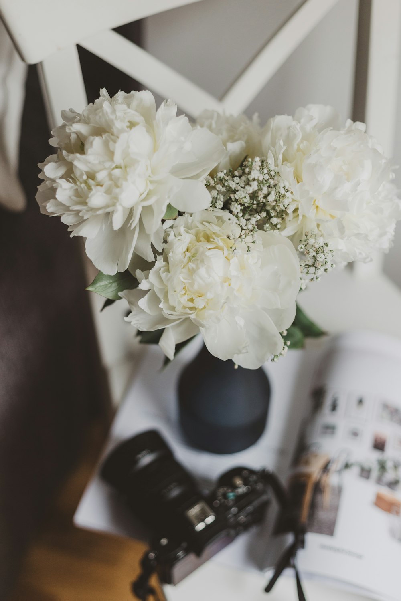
Q1. width of the baby's breath sprig at (251, 196)?
A1. roughly 6.3cm

Q2. narrower than 5cm, the white peony flower at (125, 174)? Yes or no?
A2. no

Q3. Set the gripper width for the black vase at (222, 404): how wide is it?
A3. roughly 10.2cm

